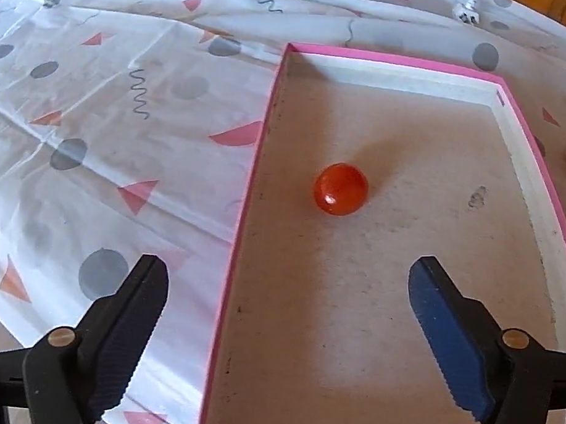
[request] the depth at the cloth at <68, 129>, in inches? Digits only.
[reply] 10.1
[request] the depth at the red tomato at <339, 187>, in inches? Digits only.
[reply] 8.0
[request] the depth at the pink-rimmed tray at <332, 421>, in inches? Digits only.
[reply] 5.4
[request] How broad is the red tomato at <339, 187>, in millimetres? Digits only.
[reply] 30
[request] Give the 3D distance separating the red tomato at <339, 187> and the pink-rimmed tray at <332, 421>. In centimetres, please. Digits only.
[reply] 12.0
